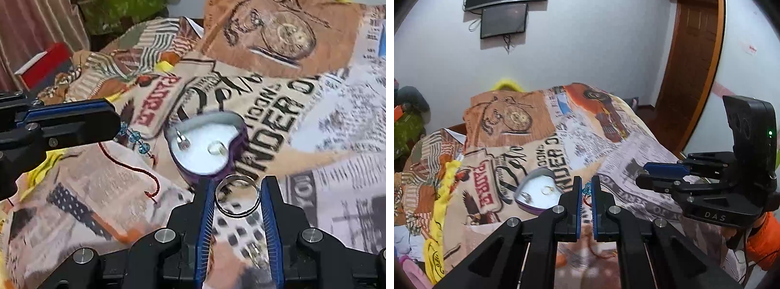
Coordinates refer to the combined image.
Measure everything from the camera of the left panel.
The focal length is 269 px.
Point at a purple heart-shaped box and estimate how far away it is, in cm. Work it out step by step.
Position in the image: (238, 143)
Opposite edges: (173, 158), (247, 134)
Span in pixels = sqrt((247 - 173)^2 + (158 - 134)^2) = 78 px
Physical span: about 9.5 cm
Distance from the camera = focal length * physical span / span in pixels = 269 * 9.5 / 78 = 32.8 cm
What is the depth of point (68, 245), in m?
0.239
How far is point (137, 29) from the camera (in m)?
1.156
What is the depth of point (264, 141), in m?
0.342
